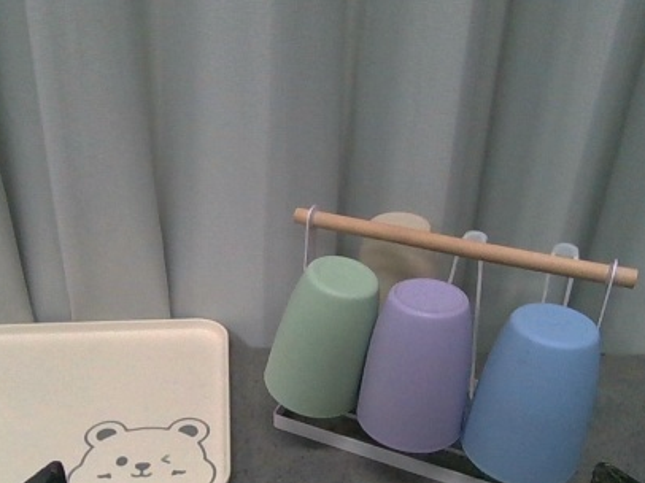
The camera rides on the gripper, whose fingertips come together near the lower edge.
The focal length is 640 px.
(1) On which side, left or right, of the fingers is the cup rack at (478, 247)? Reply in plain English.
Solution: For the cup rack at (478, 247), it's right.
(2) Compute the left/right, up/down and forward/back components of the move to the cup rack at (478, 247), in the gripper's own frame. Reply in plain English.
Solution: It's 5.9 inches right, 4.1 inches down and 14.1 inches forward.
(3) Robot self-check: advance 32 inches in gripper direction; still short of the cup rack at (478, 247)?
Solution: no
